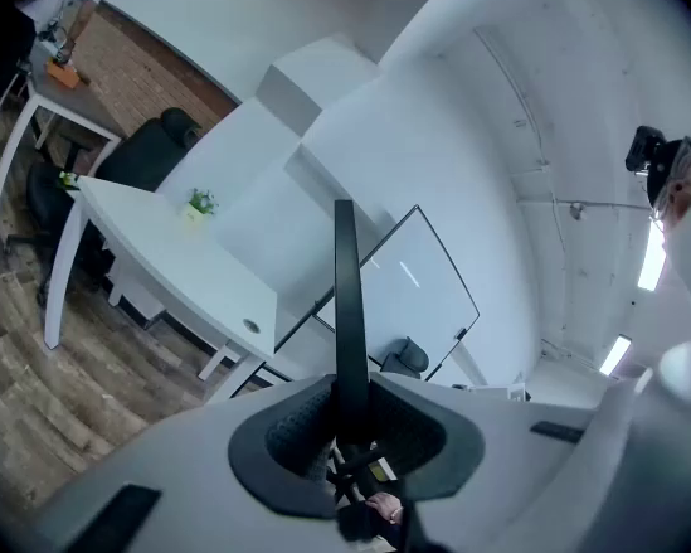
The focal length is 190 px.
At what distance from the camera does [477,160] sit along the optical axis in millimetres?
1338

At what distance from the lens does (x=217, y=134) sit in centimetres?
77.5

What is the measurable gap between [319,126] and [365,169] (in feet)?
1.24

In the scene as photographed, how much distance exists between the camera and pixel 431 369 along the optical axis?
1.41m

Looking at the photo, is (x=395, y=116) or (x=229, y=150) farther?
(x=395, y=116)

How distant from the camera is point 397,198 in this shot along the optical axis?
1.18 m

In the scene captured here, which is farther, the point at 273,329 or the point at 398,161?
the point at 398,161

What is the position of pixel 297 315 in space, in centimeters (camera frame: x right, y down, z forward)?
(-33.3, 27.1, 128.5)

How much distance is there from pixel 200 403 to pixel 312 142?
5.361ft

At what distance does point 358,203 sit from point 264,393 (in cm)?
114.7

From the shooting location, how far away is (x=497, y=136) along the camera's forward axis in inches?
53.26

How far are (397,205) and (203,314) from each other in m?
1.19

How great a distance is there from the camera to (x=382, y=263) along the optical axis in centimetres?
107.1

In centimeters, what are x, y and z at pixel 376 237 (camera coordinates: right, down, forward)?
(22.3, -27.8, 132.7)

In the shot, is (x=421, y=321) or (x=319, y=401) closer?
(x=319, y=401)

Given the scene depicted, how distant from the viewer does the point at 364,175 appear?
108.8 centimetres

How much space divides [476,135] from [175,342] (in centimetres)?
287.6

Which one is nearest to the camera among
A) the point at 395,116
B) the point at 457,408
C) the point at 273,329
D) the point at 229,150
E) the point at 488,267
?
the point at 457,408

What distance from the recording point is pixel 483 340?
1813 millimetres

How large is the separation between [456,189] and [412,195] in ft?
1.50

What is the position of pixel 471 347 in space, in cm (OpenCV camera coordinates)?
(135.9, 75.5, 175.4)

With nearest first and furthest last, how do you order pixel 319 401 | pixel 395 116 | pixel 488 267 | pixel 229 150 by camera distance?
pixel 319 401 < pixel 229 150 < pixel 395 116 < pixel 488 267

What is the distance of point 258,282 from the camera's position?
3.158 feet
